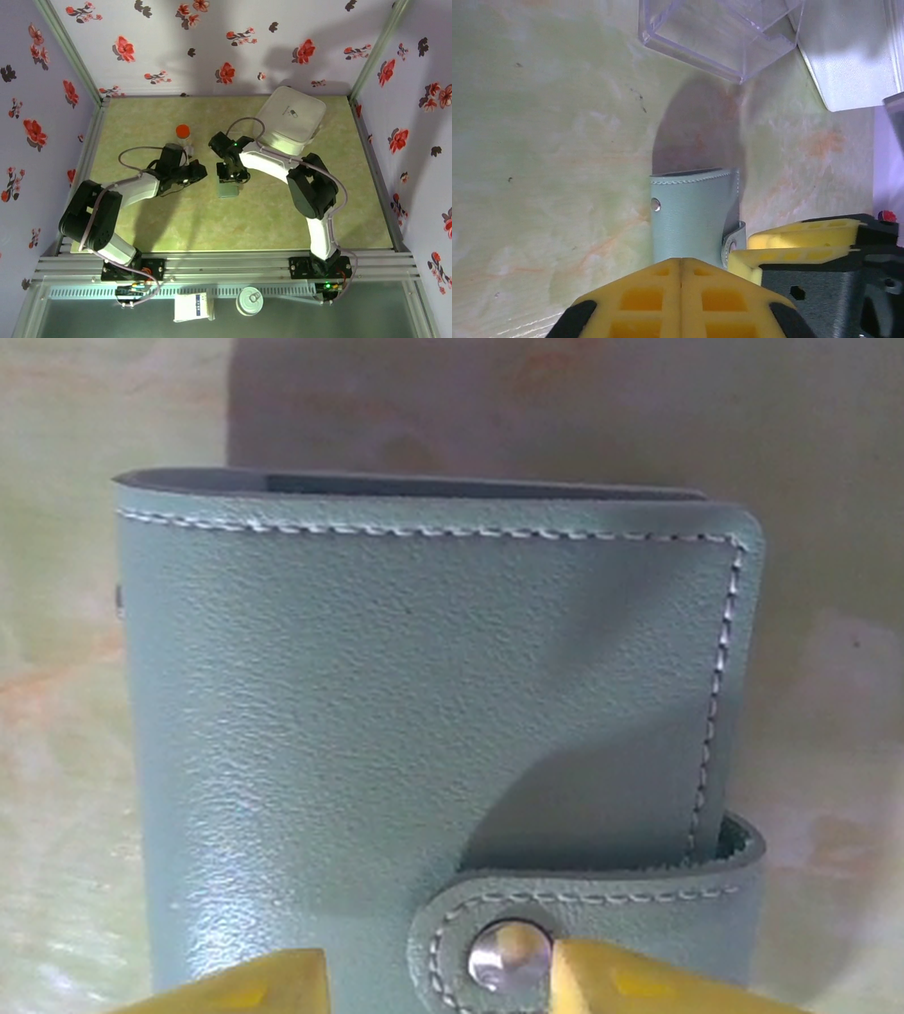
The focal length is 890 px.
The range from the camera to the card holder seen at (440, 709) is 98 millimetres.
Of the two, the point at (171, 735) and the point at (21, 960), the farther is the point at (21, 960).
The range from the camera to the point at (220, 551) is 94 millimetres.
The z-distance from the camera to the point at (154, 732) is 105 millimetres.
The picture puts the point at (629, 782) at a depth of 102 millimetres.
